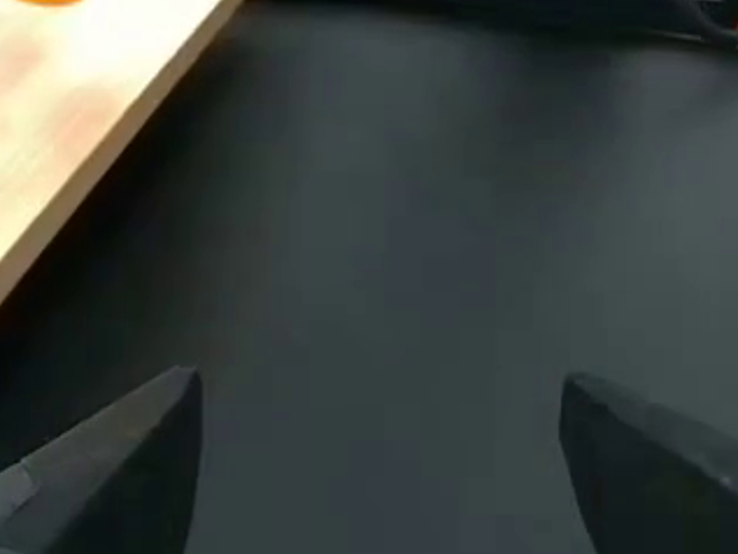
Of pixel (268,548) and pixel (678,347), the one with the larger depth is pixel (678,347).
The camera is separated from pixel (732,429) by 0.235 m.
The estimated depth of pixel (443,254) from the camera is 0.287 m.
The z-distance from the camera to pixel (231,382) is 0.245 m.
When pixel (343,306) and pixel (513,478) are compared by distance to the camera, the closer is pixel (513,478).
Measured point to point, pixel (231,382) and pixel (513,478) are 0.093 m apart.
